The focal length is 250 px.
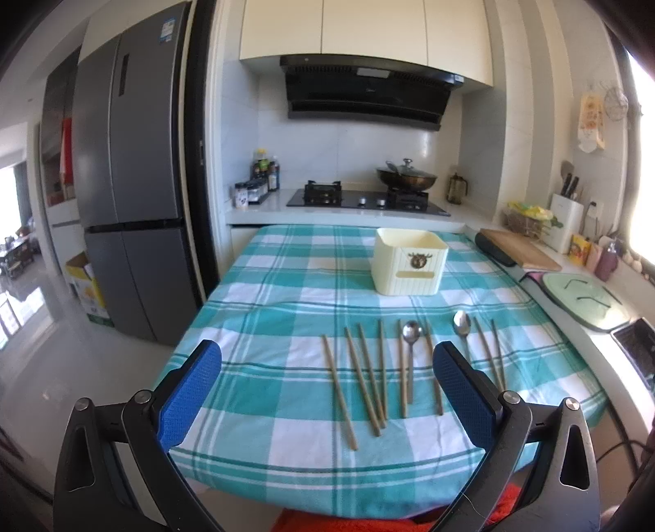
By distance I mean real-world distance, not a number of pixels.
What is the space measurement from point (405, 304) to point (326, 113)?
1135 millimetres

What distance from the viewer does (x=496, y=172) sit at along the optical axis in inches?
38.25

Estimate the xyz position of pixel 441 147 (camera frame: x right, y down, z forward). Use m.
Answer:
(0.719, -0.765, 1.324)

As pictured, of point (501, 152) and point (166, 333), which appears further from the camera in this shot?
point (166, 333)

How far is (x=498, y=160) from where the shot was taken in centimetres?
93.7

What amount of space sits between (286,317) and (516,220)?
107.6 centimetres

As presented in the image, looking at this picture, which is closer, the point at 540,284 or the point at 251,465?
the point at 251,465

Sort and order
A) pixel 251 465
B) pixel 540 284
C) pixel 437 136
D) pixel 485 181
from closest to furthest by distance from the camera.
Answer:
pixel 251 465
pixel 540 284
pixel 485 181
pixel 437 136

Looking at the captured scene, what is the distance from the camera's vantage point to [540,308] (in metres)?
0.496

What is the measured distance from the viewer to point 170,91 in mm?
666

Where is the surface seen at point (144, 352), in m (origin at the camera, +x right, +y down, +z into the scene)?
(-1.131, 0.510, 1.222)

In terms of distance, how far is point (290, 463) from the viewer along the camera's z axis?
9.25 inches

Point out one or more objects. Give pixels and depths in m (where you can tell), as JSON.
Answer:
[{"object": "fridge", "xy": [165, 32]}, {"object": "cream utensil box", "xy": [409, 262], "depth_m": 0.535}]

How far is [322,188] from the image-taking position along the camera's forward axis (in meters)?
1.210

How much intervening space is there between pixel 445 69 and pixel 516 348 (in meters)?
1.205

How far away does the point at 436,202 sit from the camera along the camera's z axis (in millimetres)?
1312

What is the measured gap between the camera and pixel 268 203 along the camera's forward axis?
111.6 centimetres

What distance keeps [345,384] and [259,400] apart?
0.131m
